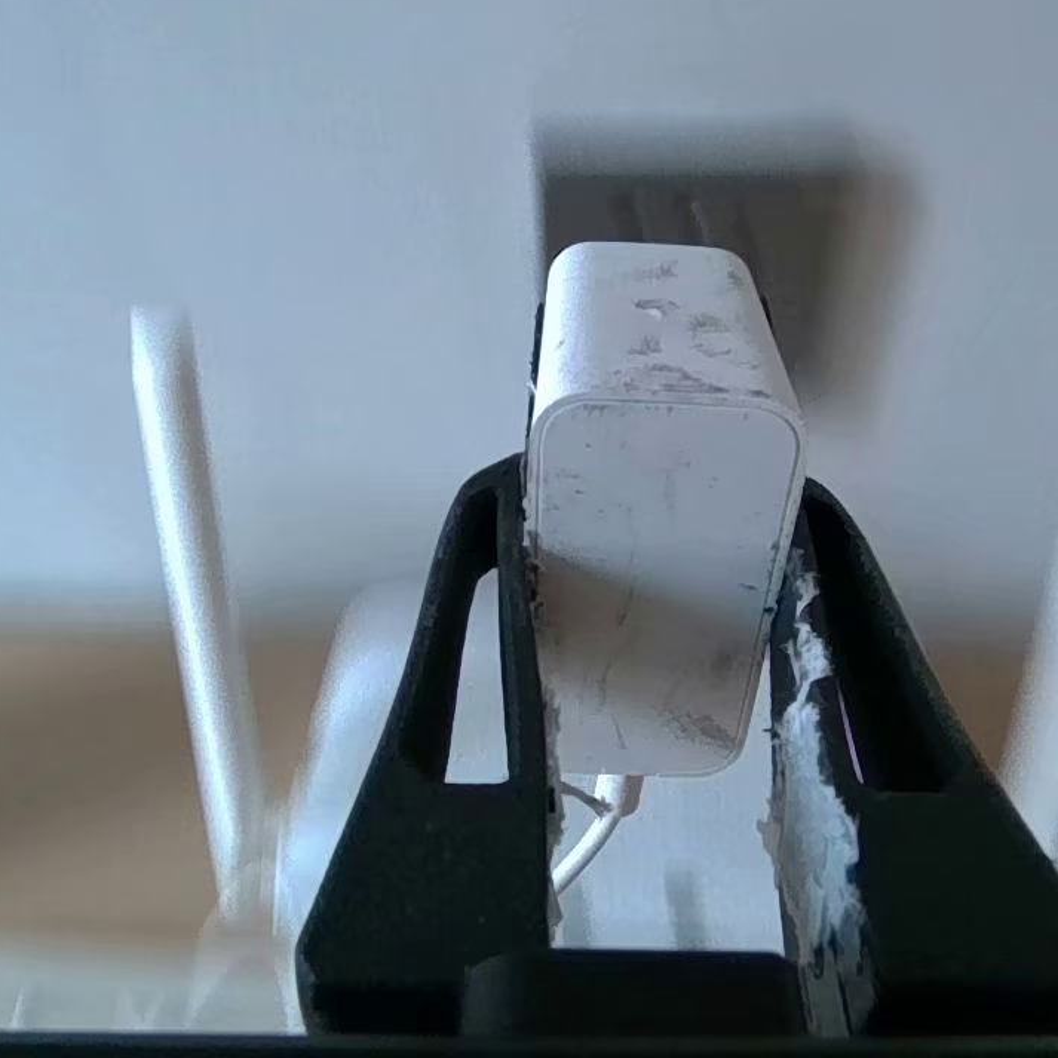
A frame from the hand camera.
Before I go further, how long is the small white cube-shaped adapter? No need to be exact. Say it as you would aloud. Answer: three inches
Depth to the dark grey square wall socket, please. No need to be exact. Say it as you would aloud. Answer: eleven inches
Check whether the small white cube-shaped adapter measures more than 0.7 inches from side to side. Answer: yes
